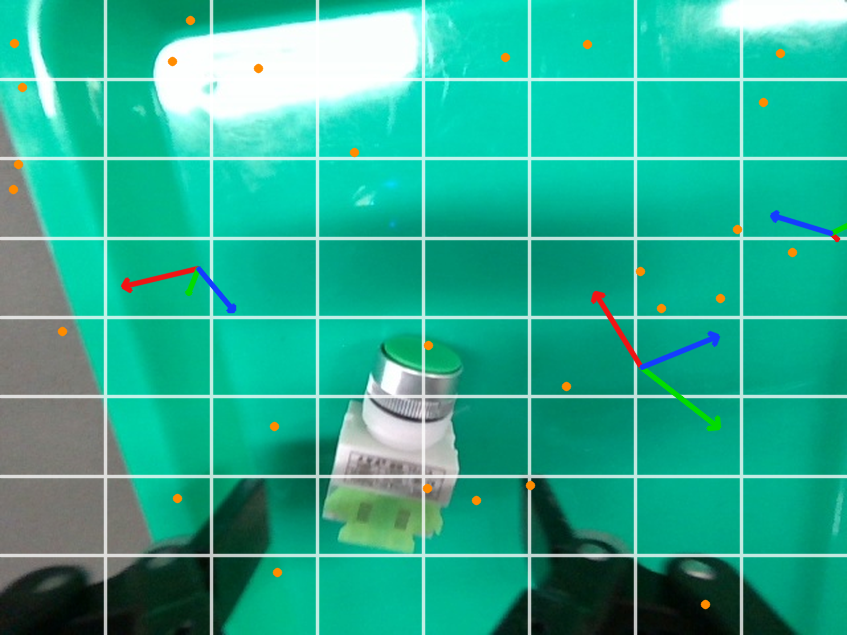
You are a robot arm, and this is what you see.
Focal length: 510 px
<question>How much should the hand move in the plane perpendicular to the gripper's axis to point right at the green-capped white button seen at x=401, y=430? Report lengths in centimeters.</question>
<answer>right by 0.3 cm and up by 3.2 cm</answer>
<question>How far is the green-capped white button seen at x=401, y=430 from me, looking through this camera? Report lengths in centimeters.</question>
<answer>15.0 cm</answer>
